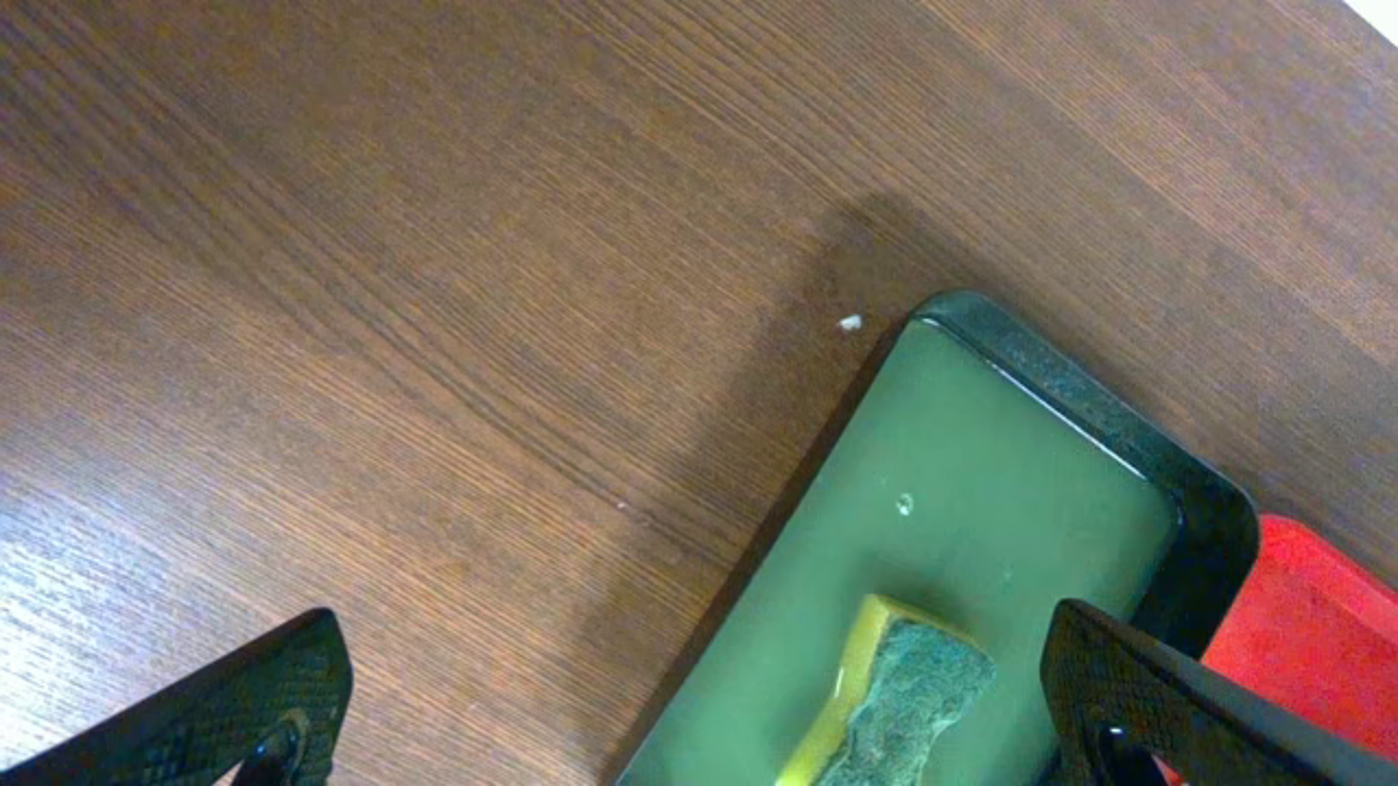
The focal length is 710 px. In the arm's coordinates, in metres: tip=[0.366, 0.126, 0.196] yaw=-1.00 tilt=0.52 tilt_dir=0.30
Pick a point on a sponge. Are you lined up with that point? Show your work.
Sponge: pixel (914, 675)
Going straight down, the gripper lands at: (621, 496)
Error right in the picture ≈ 0.119 m
Error up in the picture ≈ -0.072 m
Picture right, in the arm's axes = (cos(yaw), sin(yaw)) = (cos(-1.00), sin(-1.00)) = (0.540, -0.841)
Picture up, in the arm's axes = (-sin(yaw), cos(yaw)) = (0.841, 0.540)
Move = error right × picture right + error up × picture up = 0.119 × (0.540, -0.841) + (-0.072) × (0.841, 0.540) = (0.004, -0.139) m
Goal = tip + move = (0.366, 0.126) + (0.004, -0.139) = (0.370, -0.013) m
Length of the move = √(0.004² + (-0.139)²) = 0.139 m
Lined up (within 0.02 m)? 0.139 ≥ 0.02, so no
